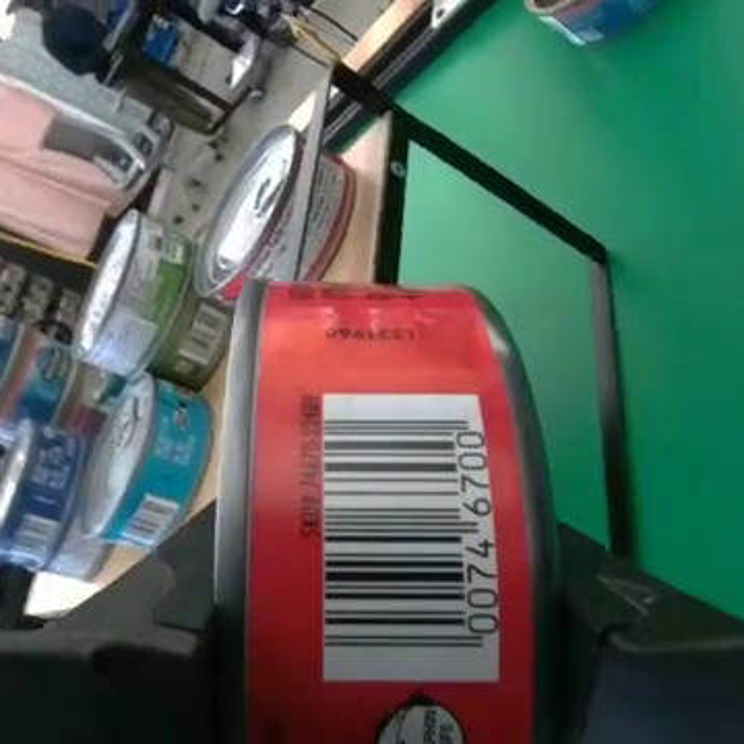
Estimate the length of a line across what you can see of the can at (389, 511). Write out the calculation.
Physical size ≈ 3.3 cm
Edges: (218, 511), (550, 511)
Size in the image = 550 − 218 = 332 px
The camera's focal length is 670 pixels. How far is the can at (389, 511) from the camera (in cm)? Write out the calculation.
Distance = focal length × physical size ÷ size in the image = 670 × 3.3 ÷ 332 = 6.7 cm
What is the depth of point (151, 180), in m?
4.836
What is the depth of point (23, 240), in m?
4.430
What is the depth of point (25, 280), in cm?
462.8
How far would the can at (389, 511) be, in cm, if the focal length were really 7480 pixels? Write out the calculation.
Distance = focal length × physical size ÷ size in the image = 7480 × 3.3 ÷ 332 = 74.3 cm
